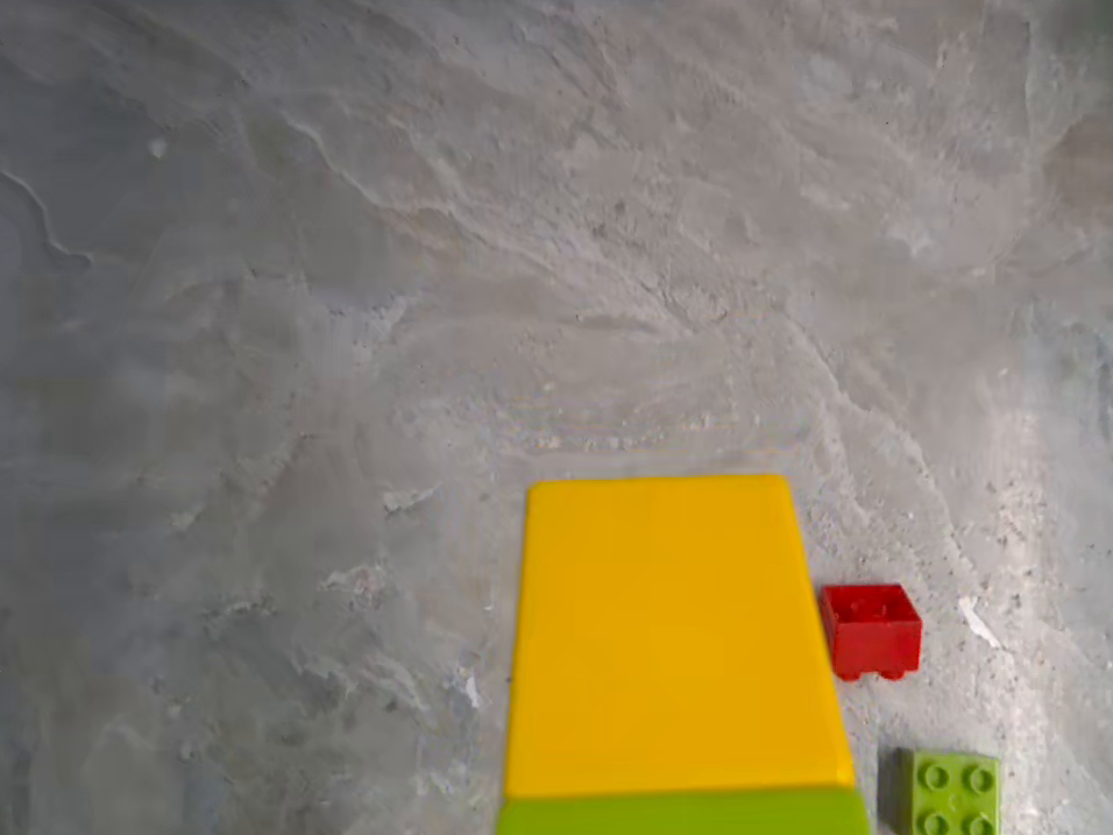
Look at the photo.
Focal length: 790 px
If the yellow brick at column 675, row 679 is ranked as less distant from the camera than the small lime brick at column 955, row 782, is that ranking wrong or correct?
correct
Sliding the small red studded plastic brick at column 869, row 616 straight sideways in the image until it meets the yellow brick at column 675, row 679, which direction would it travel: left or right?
left
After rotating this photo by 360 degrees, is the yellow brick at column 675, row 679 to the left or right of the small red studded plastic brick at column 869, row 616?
left
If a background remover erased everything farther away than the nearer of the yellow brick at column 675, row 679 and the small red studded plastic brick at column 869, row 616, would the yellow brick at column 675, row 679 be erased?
no
